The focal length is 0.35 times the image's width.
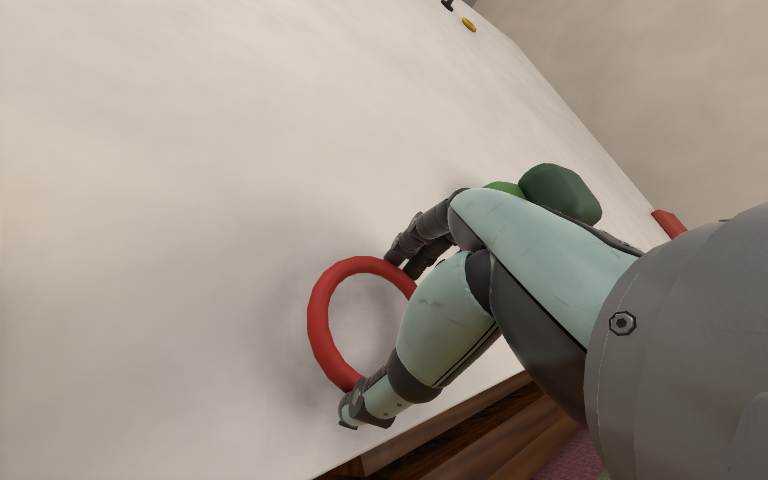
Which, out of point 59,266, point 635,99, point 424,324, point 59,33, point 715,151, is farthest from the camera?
point 635,99

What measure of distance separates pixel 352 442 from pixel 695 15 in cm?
254.8

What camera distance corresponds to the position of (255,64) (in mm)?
290

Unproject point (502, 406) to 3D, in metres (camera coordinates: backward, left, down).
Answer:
(-0.881, -0.361, 0.507)

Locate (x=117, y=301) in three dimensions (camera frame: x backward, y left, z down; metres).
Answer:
(-0.139, 0.128, 0.029)

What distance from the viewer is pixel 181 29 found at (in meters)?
0.259

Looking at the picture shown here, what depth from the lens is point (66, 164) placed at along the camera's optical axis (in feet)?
0.515

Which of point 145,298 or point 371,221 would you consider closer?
point 145,298

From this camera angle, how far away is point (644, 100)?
1.713 m

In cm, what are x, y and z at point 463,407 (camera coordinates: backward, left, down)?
(-79.5, -21.8, 46.0)

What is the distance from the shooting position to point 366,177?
29.0 centimetres

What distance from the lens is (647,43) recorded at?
1704 mm

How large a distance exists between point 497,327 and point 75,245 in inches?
7.62

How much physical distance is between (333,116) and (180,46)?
0.461ft

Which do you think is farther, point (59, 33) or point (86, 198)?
point (59, 33)

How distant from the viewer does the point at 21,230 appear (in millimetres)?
134

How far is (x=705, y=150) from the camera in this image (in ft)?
4.977

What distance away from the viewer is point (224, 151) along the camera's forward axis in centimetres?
21.6

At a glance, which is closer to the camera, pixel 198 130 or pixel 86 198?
pixel 86 198

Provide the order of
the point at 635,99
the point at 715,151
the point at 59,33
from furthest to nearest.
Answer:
the point at 635,99, the point at 715,151, the point at 59,33

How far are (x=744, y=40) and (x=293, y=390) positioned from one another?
2.448 m

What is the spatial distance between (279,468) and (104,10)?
343 mm

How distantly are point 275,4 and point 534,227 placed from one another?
1.521 feet
